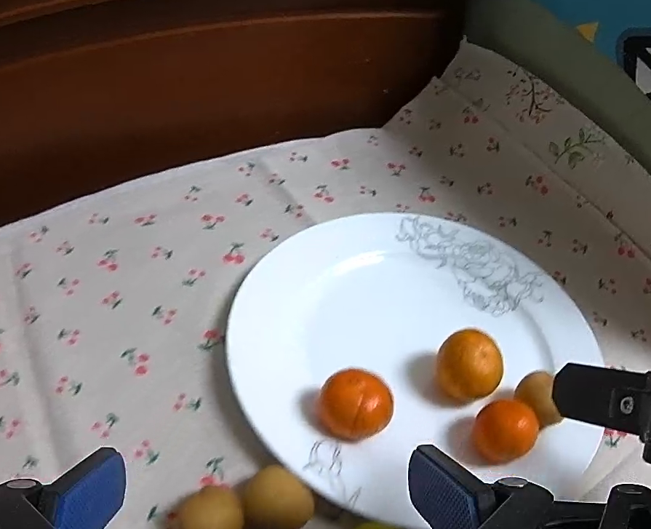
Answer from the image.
1. Is distance camera to point (17, 199) smaller than 100 mm? Return a boolean.
False
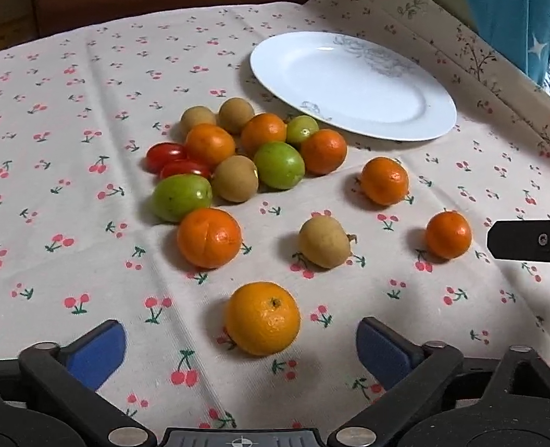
2. Is distance camera to point (424, 400) smaller than 100 mm? Return a boolean.
True
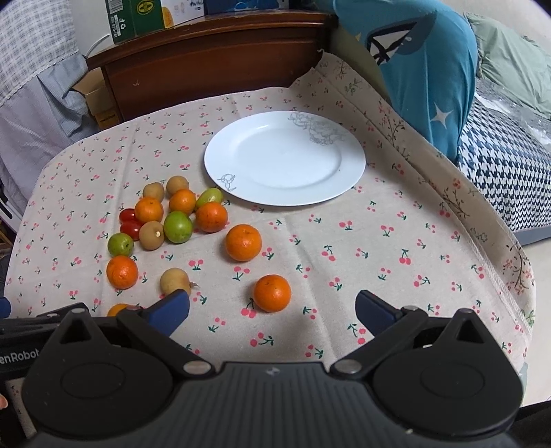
3. Is distance camera to point (307, 182) smaller than 100 mm? Return a boolean.
False
